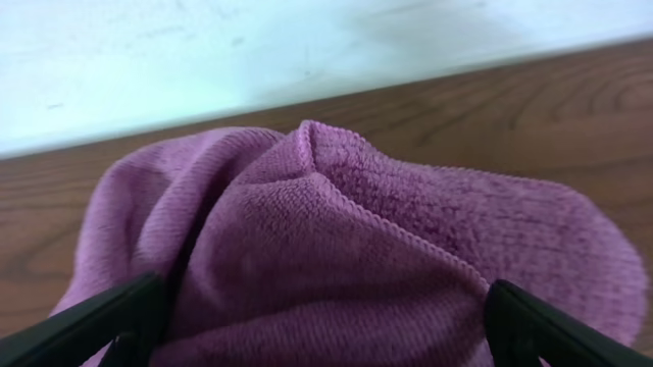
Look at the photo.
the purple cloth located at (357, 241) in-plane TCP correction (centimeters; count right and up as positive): [1.0, 1.6]
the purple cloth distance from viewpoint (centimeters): 9.5
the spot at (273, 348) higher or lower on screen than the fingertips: lower
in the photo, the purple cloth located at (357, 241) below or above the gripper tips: above
